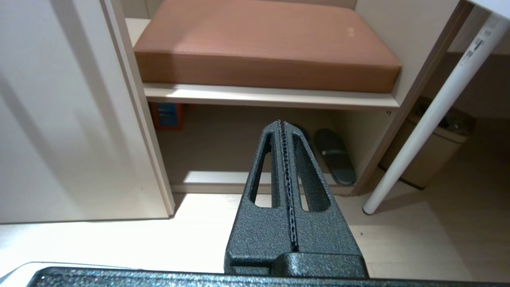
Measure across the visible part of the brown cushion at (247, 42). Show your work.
Physical span: about 68.0 cm
Edge pixels: (140, 38), (387, 49)
Apparent span = sqrt((387 - 140)^2 + (49 - 38)^2) = 247 px
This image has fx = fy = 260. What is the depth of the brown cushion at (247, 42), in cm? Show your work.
Distance from the camera = focal length * physical span / apparent span = 260 * 68.0 / 247 = 71.6 cm
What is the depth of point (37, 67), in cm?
47.1
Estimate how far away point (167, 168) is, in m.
0.949
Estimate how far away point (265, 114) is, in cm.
118.3
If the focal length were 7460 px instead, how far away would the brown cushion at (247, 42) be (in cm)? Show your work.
Distance from the camera = focal length * physical span / apparent span = 7460 * 68.0 / 247 = 2053.8 cm
